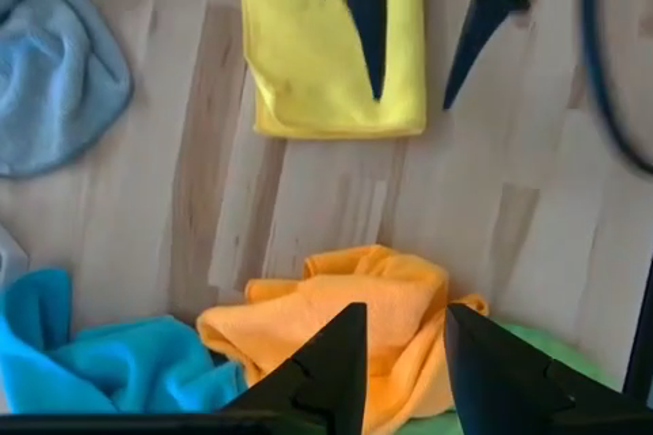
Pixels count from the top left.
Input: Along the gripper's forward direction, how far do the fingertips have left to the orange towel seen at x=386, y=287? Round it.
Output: 18 centimeters.
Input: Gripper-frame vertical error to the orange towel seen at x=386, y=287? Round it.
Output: 7 centimeters down.
